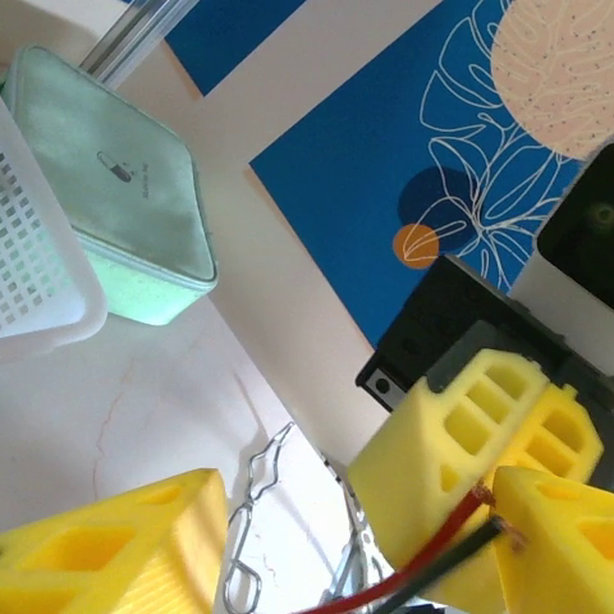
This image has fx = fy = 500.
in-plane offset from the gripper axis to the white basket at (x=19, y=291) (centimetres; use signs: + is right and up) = [-26.1, -8.6]
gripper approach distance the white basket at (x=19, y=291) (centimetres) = 28.6
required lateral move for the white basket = left
